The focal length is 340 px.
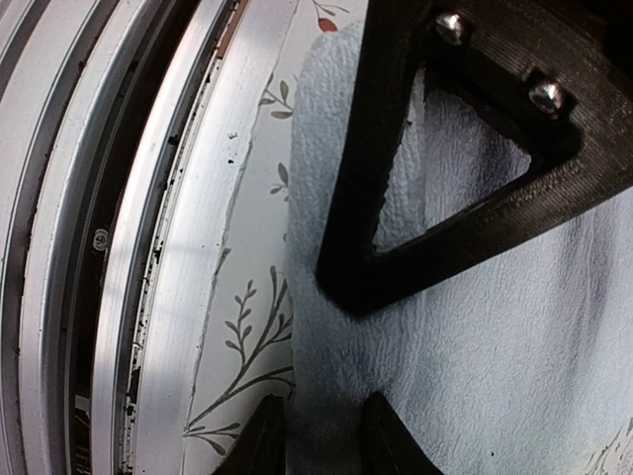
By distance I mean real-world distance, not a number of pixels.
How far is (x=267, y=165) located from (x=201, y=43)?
0.050 meters

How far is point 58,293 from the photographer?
0.268 ft

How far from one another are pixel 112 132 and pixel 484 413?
16.2 cm

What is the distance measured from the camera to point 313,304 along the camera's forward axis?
0.293 feet

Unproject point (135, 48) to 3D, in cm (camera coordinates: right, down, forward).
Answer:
(-6.0, -6.1, 8.8)

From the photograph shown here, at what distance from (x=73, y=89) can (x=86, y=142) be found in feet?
0.066

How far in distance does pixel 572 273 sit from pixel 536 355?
3.7 centimetres

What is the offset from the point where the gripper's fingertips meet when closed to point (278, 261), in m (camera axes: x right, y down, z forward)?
(-0.013, -0.045, 0.002)

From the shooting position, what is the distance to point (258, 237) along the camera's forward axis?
93 mm

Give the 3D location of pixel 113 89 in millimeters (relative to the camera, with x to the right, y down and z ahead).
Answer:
(-64, -45, 85)

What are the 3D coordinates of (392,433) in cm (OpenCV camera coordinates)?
(1.8, 4.7, 6.9)

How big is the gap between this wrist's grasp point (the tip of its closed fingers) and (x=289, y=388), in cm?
1.2

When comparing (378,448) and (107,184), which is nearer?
(378,448)

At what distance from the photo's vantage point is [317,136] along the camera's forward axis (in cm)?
8.7

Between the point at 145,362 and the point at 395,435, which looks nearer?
the point at 395,435

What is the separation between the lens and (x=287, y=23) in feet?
0.310

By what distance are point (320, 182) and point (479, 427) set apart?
10.5 cm

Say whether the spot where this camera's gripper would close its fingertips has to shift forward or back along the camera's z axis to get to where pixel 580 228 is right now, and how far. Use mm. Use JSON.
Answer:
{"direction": "forward", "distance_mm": 19}

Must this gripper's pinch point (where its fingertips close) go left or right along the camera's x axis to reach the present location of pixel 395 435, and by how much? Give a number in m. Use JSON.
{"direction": "right", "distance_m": 0.017}

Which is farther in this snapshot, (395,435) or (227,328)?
(227,328)

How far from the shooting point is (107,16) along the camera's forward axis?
80mm

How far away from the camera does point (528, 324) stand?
107mm

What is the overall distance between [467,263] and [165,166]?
0.088 metres

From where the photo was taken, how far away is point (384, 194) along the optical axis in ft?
0.235

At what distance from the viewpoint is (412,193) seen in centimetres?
7.7
